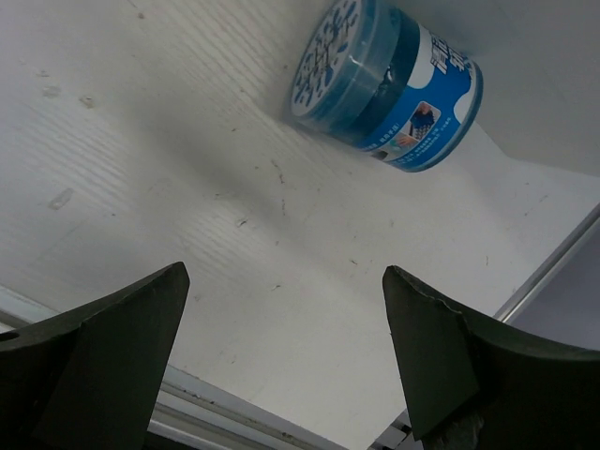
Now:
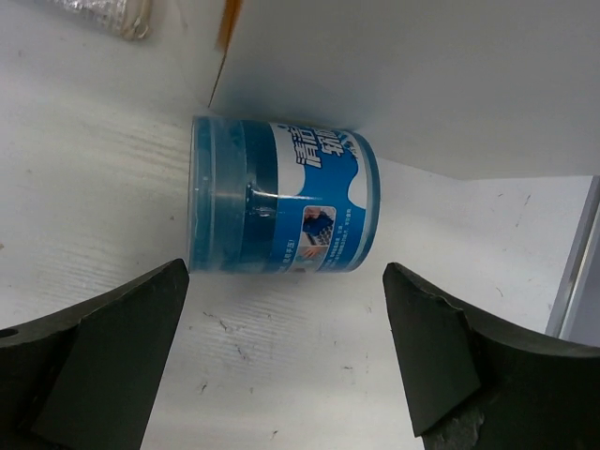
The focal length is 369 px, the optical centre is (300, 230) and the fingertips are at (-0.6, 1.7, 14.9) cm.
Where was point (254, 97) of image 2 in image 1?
out of view
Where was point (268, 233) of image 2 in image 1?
[382, 112]
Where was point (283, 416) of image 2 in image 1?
[289, 275]
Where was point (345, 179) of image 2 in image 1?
[458, 92]
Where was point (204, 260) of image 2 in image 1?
[325, 112]
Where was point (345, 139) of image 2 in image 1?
[466, 60]
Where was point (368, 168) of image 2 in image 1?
[476, 92]
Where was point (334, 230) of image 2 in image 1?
[431, 130]
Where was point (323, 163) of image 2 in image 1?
[448, 72]
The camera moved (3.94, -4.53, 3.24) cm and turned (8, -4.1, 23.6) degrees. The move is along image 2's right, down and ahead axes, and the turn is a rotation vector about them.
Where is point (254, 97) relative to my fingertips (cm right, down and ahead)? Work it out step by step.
Match in image 1: out of view, so can't triangulate
Depth: about 15.0 cm
Right of the camera = (x - centre x) * depth / focal length = (254 - 300) * 15.0 / 369 = -1.9 cm
Down from the camera = (y - centre y) * depth / focal length = (97 - 230) * 15.0 / 369 = -5.4 cm
Offset = (right, down, depth) - fingertips = (-1.9, -5.4, 15.0) - (-0.6, 1.7, 14.9) = (-1.3, -7.1, 0.1) cm
If I closed now, would that point be between the fingertips? no
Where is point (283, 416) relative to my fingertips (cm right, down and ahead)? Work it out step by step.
Match in image 1: (289, 275)
Lens distortion: small
With the camera's turn undone = (289, 275) rotated by (-8, 4.1, -23.6) degrees = (345, 322)
Disparity in y = 322 - 416 = -94 px
Pixels from centre = 322 - 230 = 92 px
Depth = (focal length * move down - pixels from centre * move ahead) / disparity = (369 * (-4.53) - 92 * 3.24) / (-94) = (-1671.57 - 298.08) / (-94) = -1969.65 / (-94) = 21.0 cm
Right of the camera = (x - centre x) * depth / focal length = (283 - 300) * 21.0 / 369 = -1.0 cm
Down from the camera = (y - centre y) * depth / focal length = (416 - 230) * 21.0 / 369 = 10.6 cm
Offset = (right, down, depth) - fingertips = (-1.0, 10.6, 21.0) - (-0.6, 1.7, 14.9) = (-0.4, 8.9, 6.1) cm
If I closed now, would that point be between the fingertips? no
